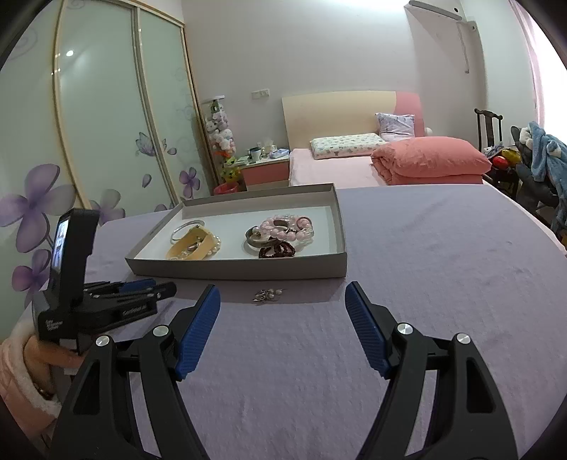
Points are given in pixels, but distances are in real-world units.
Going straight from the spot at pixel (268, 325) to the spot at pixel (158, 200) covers 150.7 cm.
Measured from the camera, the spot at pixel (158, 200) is 138.1 cm away.
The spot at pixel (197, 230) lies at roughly 30.6 cm from the camera.
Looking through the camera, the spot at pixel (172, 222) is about 40.8 cm away.
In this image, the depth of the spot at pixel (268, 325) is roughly 19.4 cm.
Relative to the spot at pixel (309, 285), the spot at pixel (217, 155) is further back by 185.3 cm.
